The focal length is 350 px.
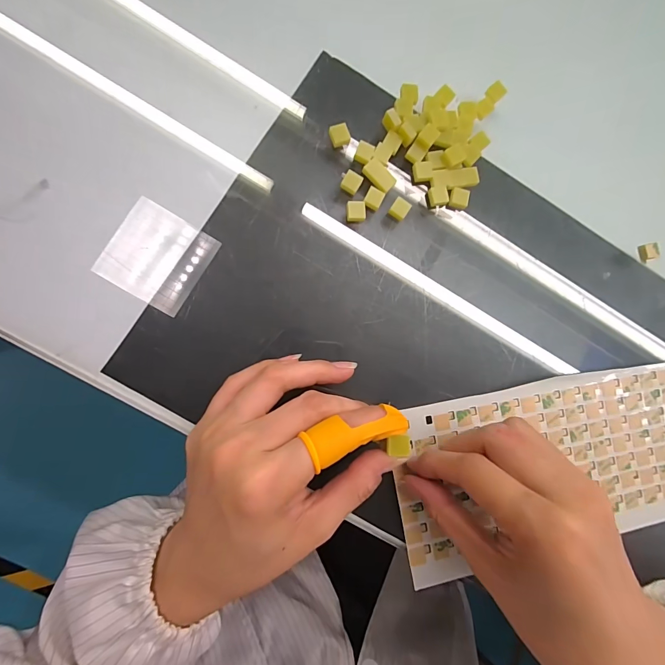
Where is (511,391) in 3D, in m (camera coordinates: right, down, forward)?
(0.112, 0.037, 0.221)

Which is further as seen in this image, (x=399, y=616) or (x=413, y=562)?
(x=399, y=616)

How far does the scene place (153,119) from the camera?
33.35 inches

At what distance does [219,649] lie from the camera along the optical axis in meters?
0.307

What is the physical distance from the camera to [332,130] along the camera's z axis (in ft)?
0.696

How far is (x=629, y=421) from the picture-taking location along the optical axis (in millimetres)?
231

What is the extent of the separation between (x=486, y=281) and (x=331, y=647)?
34.40 inches

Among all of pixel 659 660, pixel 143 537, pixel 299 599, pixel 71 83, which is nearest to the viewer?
pixel 659 660

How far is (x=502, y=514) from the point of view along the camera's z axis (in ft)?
0.481

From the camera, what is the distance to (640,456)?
230 millimetres

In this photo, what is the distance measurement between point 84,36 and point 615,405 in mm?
1419

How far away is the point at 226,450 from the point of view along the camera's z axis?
0.153 m

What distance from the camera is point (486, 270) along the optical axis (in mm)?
945

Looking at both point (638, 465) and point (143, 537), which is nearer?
point (143, 537)

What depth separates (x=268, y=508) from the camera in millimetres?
142

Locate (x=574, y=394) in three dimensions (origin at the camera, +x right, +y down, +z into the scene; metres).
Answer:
(0.157, 0.040, 0.227)

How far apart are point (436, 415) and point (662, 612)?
132 millimetres

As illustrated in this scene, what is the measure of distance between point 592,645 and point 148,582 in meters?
0.198

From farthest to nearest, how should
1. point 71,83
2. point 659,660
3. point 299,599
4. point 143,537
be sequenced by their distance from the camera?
point 71,83
point 299,599
point 143,537
point 659,660

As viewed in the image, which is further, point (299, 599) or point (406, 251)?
point (406, 251)

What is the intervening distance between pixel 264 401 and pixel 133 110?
0.981m

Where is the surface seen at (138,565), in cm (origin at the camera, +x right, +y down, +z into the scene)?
(-10.3, 12.3, 18.6)

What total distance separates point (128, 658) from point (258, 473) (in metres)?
0.123
